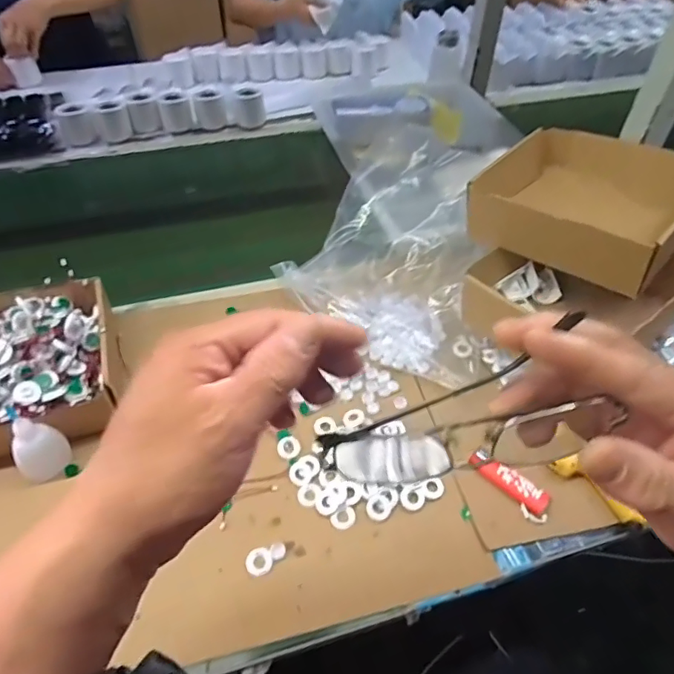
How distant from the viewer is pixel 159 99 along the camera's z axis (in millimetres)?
956

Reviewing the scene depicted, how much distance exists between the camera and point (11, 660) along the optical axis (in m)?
0.184

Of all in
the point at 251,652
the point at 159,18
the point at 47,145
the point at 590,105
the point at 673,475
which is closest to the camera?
the point at 673,475

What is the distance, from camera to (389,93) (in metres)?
0.986

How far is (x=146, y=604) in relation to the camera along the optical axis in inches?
17.57

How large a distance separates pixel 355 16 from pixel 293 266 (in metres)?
0.978

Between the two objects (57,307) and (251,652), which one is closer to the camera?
(251,652)

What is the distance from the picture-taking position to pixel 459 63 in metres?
1.073

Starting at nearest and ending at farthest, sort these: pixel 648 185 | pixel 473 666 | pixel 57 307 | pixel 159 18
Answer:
pixel 473 666
pixel 57 307
pixel 648 185
pixel 159 18

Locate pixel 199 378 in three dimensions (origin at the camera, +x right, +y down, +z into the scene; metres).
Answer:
(-0.058, 0.018, 0.221)

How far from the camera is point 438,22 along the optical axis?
1.268m

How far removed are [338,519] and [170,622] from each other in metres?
0.167

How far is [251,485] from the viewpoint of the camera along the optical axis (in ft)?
1.696

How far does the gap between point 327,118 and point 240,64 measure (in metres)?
0.355

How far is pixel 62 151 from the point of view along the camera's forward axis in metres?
0.943

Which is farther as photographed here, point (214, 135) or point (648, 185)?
point (214, 135)

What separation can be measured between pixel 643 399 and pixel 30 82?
1.342m

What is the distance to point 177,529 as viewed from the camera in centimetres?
20.7

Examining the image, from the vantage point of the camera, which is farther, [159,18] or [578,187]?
[159,18]

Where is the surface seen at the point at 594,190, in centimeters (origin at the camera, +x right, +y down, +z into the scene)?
(34.6, -19.7, 70.0)

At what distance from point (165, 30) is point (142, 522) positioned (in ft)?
8.975

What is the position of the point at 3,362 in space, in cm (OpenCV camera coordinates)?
(-31.8, 2.4, 49.8)

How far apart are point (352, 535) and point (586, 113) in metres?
0.976
